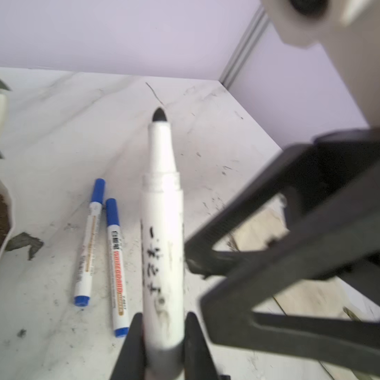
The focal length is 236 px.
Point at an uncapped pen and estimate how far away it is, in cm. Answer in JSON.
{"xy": [162, 220], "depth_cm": 6.5}
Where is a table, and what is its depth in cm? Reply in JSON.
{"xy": [54, 132], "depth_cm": 32.0}
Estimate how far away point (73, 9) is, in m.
0.37
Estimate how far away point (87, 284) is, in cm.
21.6
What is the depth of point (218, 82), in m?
0.67
